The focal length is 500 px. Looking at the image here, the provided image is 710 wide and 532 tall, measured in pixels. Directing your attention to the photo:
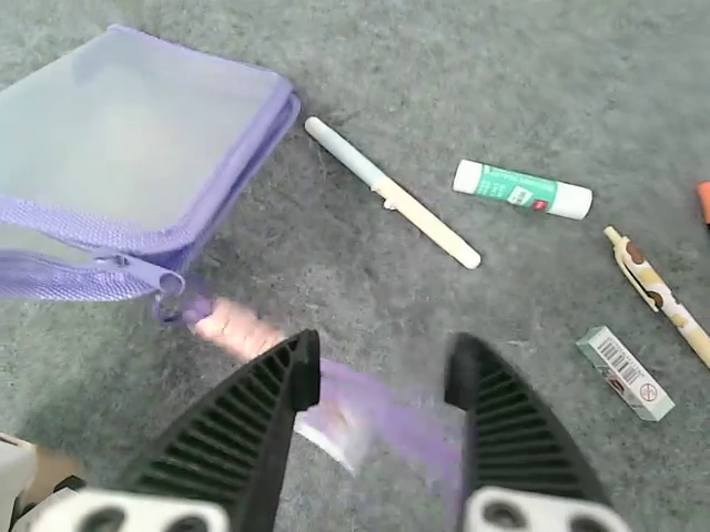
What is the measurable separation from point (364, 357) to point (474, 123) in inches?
6.61

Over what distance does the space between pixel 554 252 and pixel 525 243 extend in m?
0.02

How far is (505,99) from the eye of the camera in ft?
1.09

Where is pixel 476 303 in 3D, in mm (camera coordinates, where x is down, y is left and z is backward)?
(23, -69, -312)

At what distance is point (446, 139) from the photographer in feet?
1.08

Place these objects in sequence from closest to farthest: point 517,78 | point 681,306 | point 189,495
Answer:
point 189,495
point 681,306
point 517,78

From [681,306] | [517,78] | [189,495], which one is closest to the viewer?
[189,495]

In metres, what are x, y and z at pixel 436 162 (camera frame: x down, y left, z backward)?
(-0.068, -0.046, -0.326)

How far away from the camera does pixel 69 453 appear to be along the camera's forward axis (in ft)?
0.99

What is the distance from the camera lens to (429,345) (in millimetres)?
309

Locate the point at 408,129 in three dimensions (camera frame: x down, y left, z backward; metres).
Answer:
(-0.091, -0.028, -0.329)

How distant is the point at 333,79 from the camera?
1.098 feet

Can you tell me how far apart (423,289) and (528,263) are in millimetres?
69

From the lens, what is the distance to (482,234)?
1.045ft

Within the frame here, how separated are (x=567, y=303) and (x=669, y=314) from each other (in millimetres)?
59

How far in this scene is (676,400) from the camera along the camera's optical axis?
0.30 m

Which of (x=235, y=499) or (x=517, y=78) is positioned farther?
(x=517, y=78)

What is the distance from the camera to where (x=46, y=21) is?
0.34 m

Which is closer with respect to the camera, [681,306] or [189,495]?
[189,495]

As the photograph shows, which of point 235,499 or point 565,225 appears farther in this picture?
point 565,225

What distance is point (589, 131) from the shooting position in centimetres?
32.8

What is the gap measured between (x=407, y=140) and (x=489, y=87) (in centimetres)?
6.6

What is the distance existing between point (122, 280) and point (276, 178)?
0.520 feet
